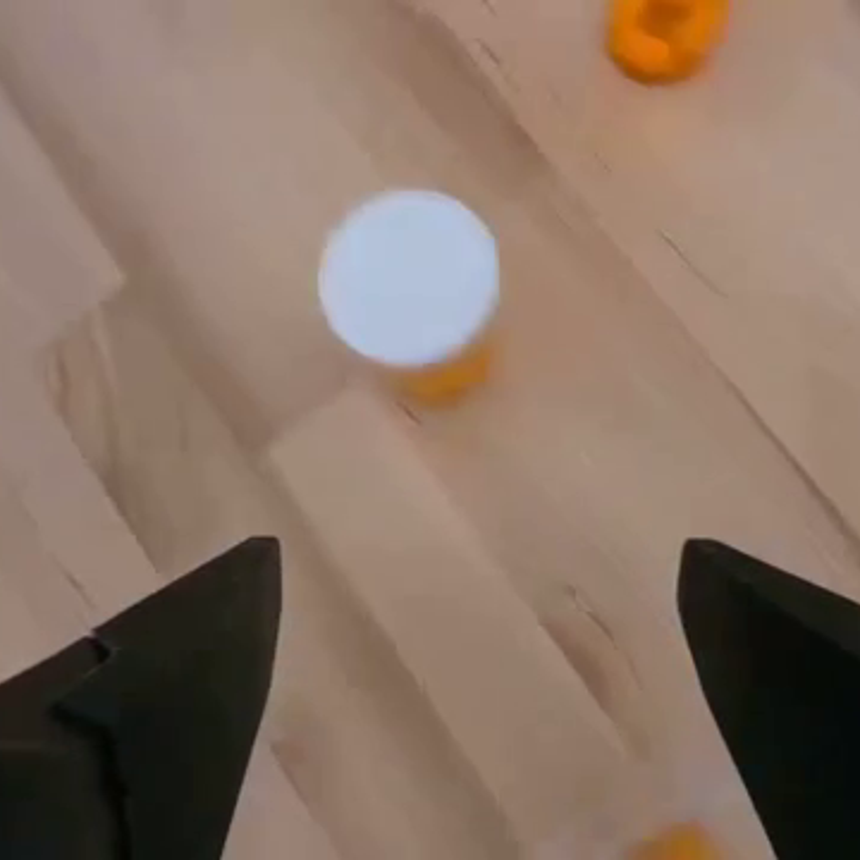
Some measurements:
With the gripper as reference, the white cap at (409,259) sits to the left.
The forward offset of the white cap at (409,259) from the gripper's fingertips along the gripper's axis is 3.7 in.
Relative to where the jaws point in the wrist view, the white cap at (409,259) is 1.2 in up.
